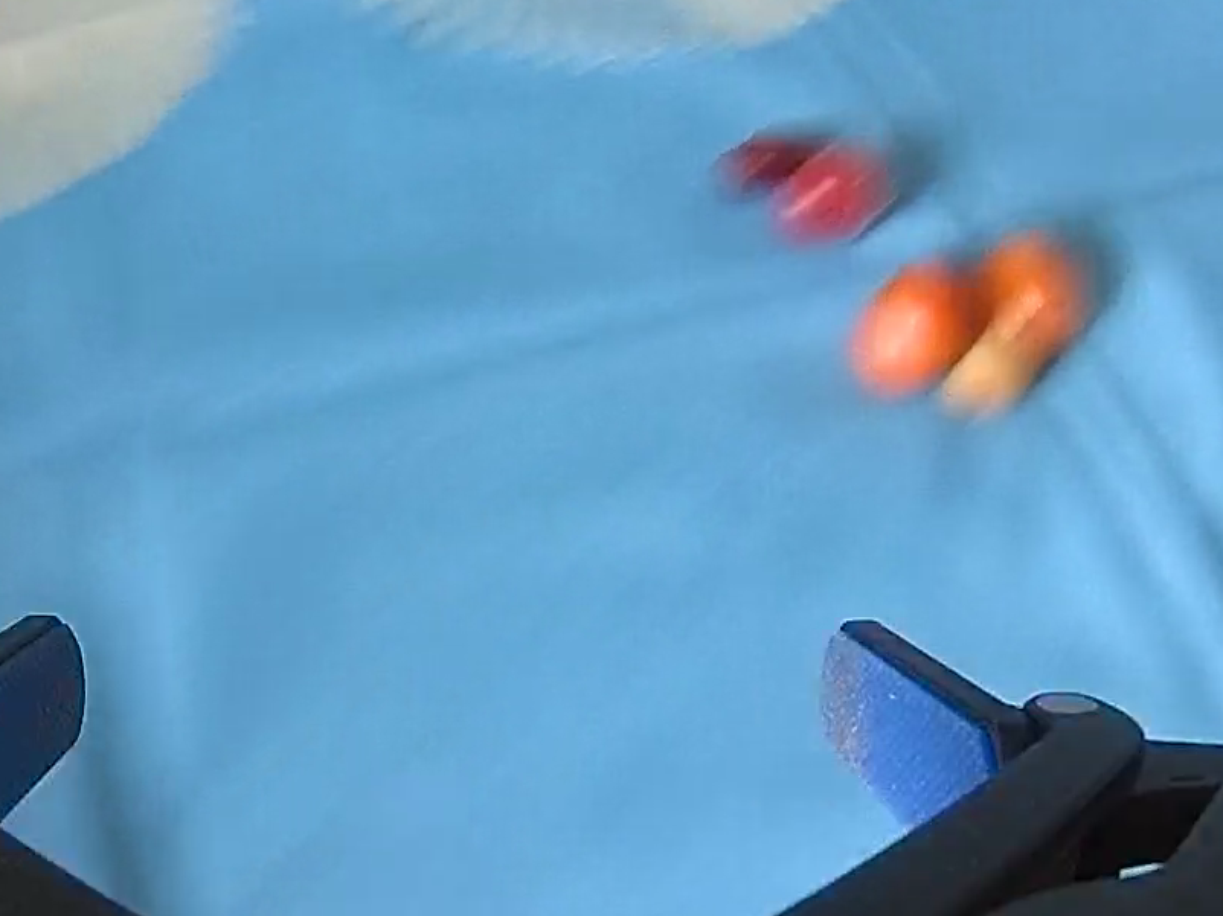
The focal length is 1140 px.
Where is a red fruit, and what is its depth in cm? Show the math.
Pixel: (836, 192)
Endpoints: (804, 161), (861, 233)
Size in pixels = sqrt((861 - 804)^2 + (233 - 161)^2) = 92 px
Real size: about 3.1 cm
Distance = focal length * real size / size in pixels = 1140 * 3.1 / 92 = 38.4 cm
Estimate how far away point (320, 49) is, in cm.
43.4
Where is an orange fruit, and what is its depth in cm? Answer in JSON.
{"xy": [920, 323], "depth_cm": 32.4}
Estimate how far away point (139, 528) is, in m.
0.32
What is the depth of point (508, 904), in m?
0.25
